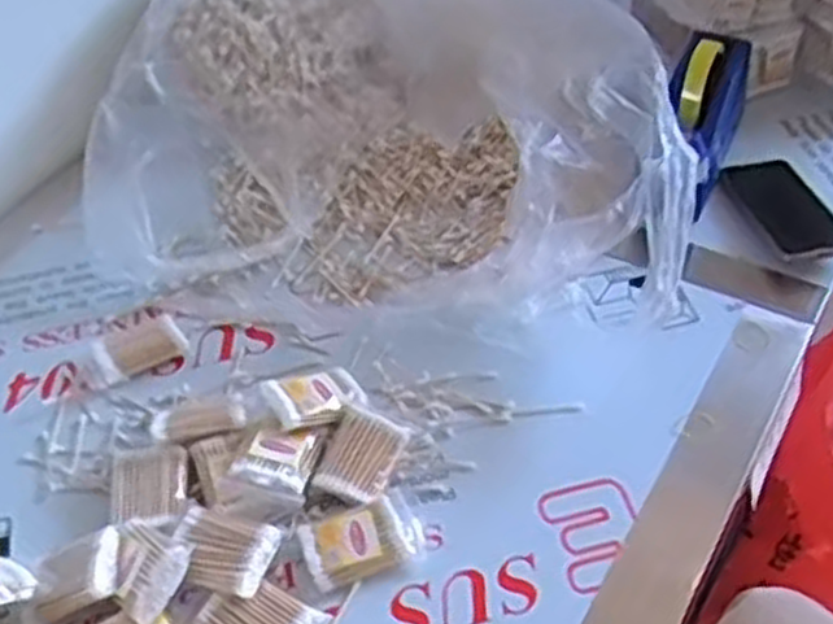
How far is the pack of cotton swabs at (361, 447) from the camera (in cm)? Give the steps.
Endpoints: (381, 415), (341, 500)
Real size ≈ 7.4 cm
Size in the image = √((381 − 341)² + (500 − 415)²) = 94 px
Focal length ≈ 1030 px
Distance = focal length × real size / size in the image = 1030 × 7.4 / 94 = 81.1 cm
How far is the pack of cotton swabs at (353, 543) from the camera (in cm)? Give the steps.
Endpoints: (304, 562), (417, 519)
Real size ≈ 9.0 cm
Size in the image = √((417 − 304)² + (562 − 519)²) = 121 px
Distance = focal length × real size / size in the image = 1030 × 9.0 / 121 = 76.6 cm
